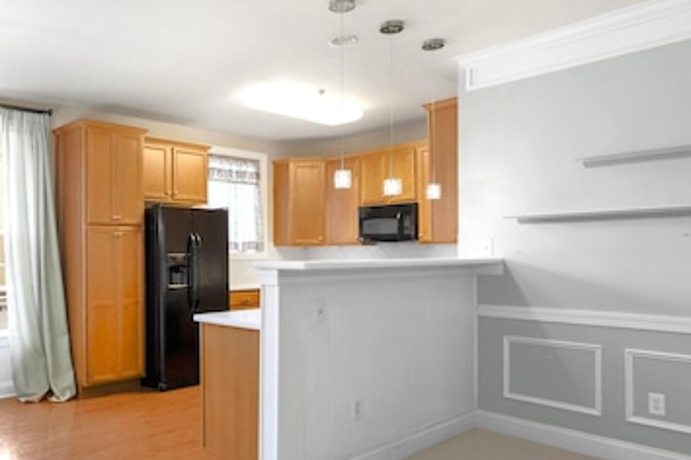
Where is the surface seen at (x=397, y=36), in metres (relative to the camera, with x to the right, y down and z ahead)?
(0.30, -1.23, 3.94)

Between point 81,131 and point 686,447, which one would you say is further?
point 81,131

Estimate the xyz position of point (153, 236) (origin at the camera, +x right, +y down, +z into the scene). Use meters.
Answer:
(-1.80, 0.06, 5.25)

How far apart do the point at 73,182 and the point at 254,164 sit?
8.25ft

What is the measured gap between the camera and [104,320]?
4.88 meters

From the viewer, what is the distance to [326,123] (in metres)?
6.24

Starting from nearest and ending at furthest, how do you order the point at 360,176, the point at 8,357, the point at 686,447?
the point at 686,447
the point at 8,357
the point at 360,176

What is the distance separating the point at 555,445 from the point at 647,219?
1490 mm

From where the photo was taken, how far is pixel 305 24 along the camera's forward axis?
3.65m

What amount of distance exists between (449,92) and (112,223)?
315 cm

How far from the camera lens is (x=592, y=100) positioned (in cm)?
391

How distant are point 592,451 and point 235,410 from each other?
2.21 meters

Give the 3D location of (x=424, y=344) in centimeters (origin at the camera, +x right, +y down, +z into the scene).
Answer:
(47, 73, 380)

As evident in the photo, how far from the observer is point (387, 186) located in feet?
15.0

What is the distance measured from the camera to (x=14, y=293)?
4.61 m

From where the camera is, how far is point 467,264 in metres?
4.06

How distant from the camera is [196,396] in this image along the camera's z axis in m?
4.88

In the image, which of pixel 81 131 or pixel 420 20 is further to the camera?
pixel 81 131

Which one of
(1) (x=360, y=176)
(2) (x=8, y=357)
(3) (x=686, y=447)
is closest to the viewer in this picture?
(3) (x=686, y=447)

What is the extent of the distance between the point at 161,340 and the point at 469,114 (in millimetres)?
3187

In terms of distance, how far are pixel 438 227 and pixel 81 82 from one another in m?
3.28

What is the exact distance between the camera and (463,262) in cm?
401

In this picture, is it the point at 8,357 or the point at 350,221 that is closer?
the point at 8,357
